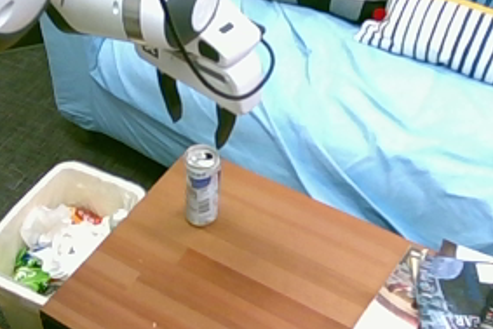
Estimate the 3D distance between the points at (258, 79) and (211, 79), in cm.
6.1
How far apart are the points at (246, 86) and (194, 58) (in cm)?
8.4
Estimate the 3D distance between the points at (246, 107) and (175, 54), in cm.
12.2
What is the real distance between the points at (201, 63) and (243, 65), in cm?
6.8
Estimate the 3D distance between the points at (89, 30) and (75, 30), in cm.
2.1
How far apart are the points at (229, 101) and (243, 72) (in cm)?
5.6
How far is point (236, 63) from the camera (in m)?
0.812
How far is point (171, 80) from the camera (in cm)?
95.0
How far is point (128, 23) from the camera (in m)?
0.708
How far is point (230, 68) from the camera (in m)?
0.808
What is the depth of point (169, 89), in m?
0.967
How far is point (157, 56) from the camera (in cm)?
92.5
